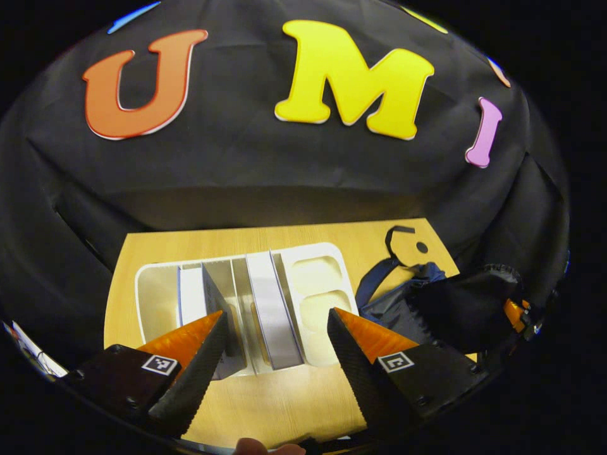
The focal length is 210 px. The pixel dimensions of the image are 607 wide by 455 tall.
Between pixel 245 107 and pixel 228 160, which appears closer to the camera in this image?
pixel 245 107

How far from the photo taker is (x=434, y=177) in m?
0.499

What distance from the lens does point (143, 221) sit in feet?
1.373

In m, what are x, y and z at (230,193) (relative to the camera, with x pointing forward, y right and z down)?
(0.419, -0.161, -0.087)

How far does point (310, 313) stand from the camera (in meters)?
0.256

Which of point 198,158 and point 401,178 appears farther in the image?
point 401,178

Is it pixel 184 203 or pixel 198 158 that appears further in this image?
pixel 184 203

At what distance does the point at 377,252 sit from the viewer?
0.578 metres

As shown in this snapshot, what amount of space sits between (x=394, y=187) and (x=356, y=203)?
129mm

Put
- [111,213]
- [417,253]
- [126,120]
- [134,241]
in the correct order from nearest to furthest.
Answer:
[126,120]
[111,213]
[134,241]
[417,253]

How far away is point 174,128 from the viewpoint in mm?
260

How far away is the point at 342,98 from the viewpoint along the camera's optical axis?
286mm

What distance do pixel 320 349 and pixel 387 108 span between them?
487 mm

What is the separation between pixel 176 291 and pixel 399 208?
67.7cm

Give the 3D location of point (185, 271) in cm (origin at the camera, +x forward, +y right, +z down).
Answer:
(19.1, -13.0, 5.6)

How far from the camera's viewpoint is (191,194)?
0.391 meters

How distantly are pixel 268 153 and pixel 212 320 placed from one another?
0.338 meters

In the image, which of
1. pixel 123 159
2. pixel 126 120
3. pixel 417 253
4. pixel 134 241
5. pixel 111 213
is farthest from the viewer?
pixel 417 253

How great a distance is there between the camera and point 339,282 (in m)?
0.292

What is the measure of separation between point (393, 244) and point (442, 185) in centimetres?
28.3

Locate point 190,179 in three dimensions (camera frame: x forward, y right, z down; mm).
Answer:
(357, -232, -115)

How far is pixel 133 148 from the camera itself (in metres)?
0.253

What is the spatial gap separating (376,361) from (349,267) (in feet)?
1.512
